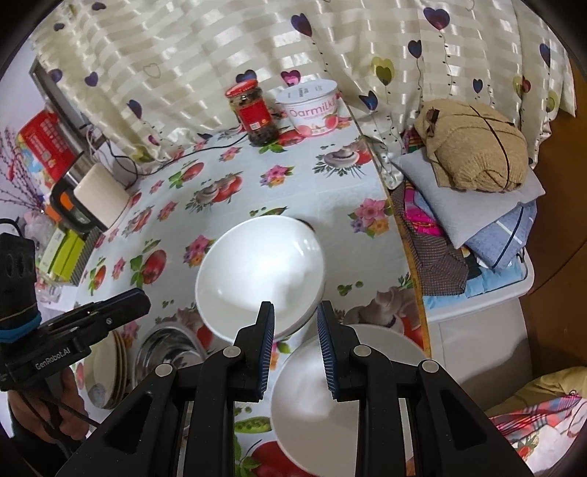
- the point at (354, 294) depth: 0.210 m
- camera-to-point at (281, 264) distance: 0.191 m
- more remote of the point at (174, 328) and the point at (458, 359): The point at (458, 359)
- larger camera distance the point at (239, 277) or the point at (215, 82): The point at (215, 82)
